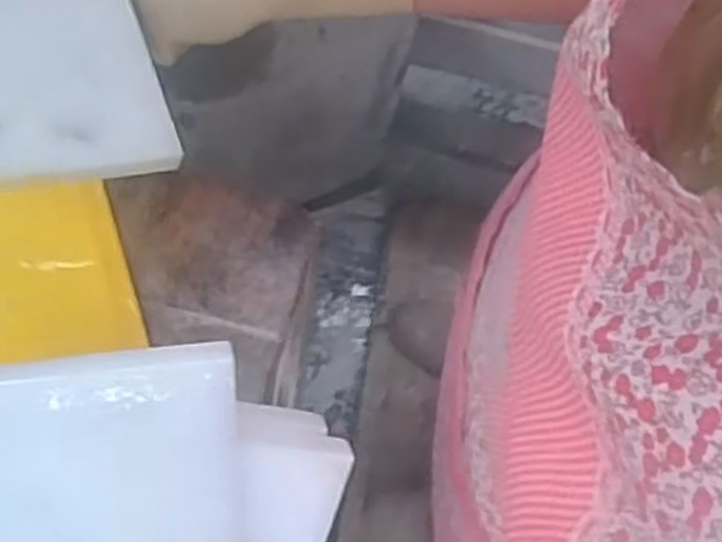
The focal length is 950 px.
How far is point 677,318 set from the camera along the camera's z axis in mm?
209

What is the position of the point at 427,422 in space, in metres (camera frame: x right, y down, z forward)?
(0.084, 0.191, 1.203)

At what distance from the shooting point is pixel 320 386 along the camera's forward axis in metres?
1.21

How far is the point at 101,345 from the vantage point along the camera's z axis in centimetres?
41.9

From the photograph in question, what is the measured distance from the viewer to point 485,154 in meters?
1.23

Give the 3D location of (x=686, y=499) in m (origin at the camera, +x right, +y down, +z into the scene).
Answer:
(0.062, 0.044, 0.186)

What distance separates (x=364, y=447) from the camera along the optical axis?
116.4cm

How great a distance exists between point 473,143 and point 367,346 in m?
0.29

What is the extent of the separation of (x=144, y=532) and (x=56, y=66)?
0.496ft

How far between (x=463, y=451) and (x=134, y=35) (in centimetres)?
20.1

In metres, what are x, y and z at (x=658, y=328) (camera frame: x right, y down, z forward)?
(0.065, 0.013, 0.211)

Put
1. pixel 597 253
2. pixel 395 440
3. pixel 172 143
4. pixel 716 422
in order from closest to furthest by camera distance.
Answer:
pixel 716 422
pixel 597 253
pixel 172 143
pixel 395 440

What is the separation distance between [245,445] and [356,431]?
3.071 ft

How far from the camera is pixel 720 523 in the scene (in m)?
0.18

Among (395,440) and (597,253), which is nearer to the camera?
(597,253)

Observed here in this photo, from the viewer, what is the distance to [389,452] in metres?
1.16

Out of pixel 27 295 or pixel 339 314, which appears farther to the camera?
pixel 339 314

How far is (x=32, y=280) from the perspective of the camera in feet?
1.37

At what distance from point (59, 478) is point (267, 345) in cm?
19.2

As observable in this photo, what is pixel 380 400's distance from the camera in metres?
1.20

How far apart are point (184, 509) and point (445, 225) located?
1029 mm

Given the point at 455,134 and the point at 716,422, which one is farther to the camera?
the point at 455,134

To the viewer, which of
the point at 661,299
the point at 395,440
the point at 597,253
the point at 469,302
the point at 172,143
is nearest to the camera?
the point at 661,299
